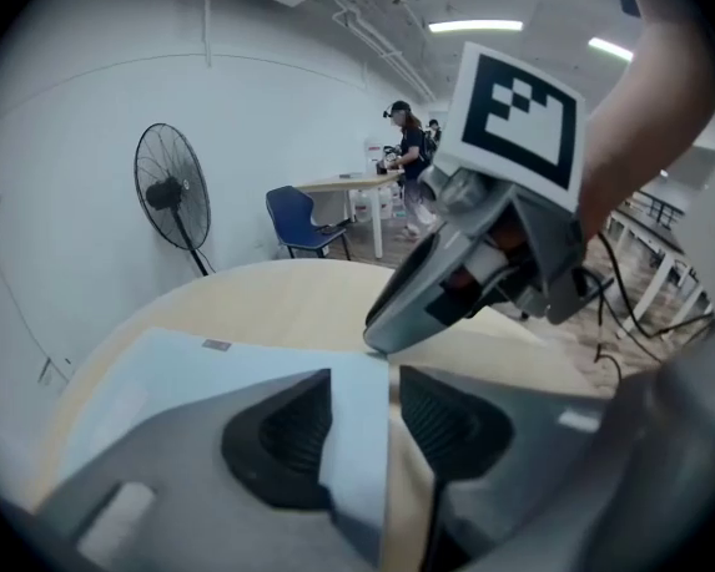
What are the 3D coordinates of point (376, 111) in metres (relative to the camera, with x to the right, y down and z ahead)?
(0.322, -3.129, 2.595)

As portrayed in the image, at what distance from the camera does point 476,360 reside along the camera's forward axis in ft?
0.58

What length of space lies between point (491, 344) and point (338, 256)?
1847mm

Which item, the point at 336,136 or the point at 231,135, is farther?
the point at 336,136

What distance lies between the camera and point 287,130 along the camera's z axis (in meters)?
1.50

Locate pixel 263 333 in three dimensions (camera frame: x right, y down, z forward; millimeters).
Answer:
(-135, 70, 255)

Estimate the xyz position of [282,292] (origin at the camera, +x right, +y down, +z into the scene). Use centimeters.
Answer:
(-13.5, 1.2, 32.7)

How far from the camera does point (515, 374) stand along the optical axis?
153mm

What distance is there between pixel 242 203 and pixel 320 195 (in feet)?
3.33

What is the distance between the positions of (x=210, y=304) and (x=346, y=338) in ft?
0.95

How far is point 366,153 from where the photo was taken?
8.917 feet

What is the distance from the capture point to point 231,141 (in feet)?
3.71

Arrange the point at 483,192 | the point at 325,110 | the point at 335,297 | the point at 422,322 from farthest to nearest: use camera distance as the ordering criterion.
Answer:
the point at 325,110 > the point at 335,297 > the point at 422,322 > the point at 483,192

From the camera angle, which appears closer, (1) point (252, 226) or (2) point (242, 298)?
(2) point (242, 298)

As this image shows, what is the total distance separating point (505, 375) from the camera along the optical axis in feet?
0.51

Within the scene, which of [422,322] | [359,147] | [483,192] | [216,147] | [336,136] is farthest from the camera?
[359,147]

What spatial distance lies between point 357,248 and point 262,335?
6.288 feet

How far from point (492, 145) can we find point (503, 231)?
1.68 inches

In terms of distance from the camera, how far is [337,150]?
85.85 inches

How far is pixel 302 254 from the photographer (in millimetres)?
1704

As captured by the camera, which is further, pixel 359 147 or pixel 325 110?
pixel 359 147

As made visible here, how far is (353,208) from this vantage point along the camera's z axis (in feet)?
9.02

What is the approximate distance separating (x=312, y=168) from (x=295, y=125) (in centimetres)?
52.7
